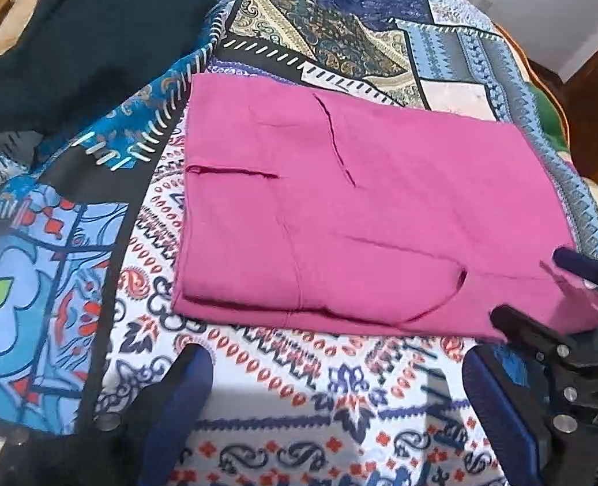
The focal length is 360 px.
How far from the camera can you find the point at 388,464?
9.8cm

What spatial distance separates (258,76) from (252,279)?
187mm

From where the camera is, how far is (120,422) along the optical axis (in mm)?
70

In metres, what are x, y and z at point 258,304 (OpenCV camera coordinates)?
(-0.015, 0.022, 0.128)

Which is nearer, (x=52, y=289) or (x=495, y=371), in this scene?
(x=495, y=371)

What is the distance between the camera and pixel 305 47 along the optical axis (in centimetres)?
30.9

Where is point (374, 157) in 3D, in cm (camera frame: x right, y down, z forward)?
(5.1, -5.9, 23.3)

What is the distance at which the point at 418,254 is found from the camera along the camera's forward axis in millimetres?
179

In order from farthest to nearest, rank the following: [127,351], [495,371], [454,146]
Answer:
[454,146] → [127,351] → [495,371]

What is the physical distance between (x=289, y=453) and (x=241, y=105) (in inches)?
8.08

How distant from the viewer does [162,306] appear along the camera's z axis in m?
0.130

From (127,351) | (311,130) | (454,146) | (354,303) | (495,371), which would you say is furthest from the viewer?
(454,146)

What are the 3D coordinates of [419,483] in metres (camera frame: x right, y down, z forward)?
(0.039, 0.083, 0.095)

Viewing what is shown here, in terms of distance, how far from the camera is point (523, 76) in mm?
415

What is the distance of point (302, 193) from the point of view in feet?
0.593

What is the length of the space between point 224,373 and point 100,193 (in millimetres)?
118

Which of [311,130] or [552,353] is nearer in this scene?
[552,353]

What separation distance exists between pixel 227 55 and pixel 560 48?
233.0cm

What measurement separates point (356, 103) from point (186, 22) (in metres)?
0.160

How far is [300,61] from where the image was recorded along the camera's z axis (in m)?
0.301

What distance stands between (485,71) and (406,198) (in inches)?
13.96

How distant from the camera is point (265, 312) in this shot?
0.427 feet
